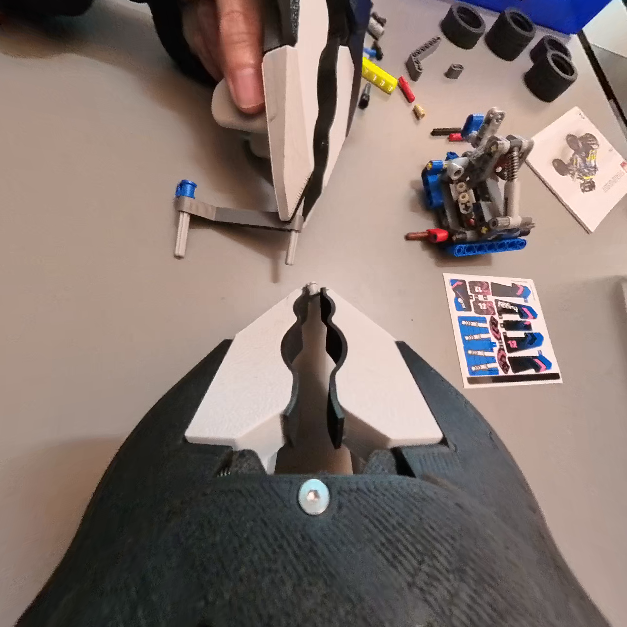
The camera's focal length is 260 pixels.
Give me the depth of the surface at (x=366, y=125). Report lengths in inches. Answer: 8.2
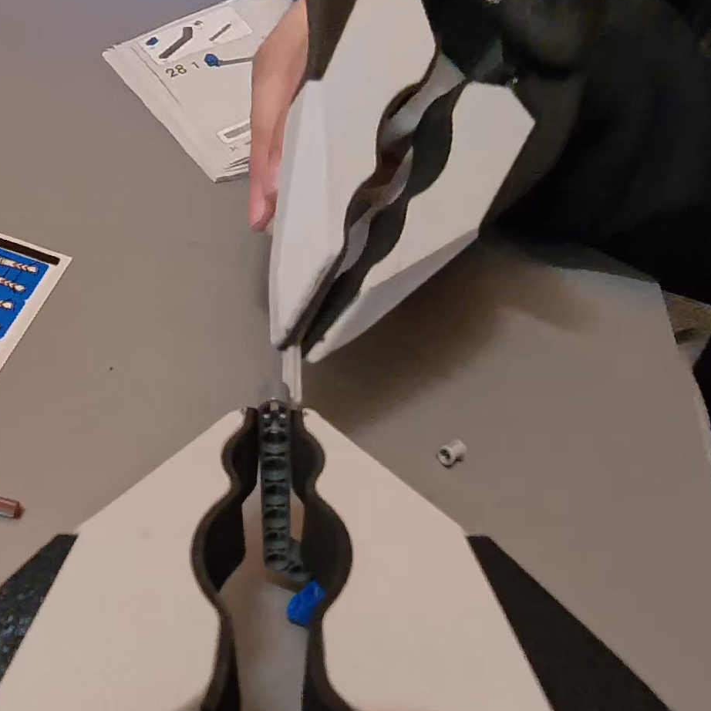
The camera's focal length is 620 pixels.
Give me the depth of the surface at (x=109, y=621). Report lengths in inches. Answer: 2.8
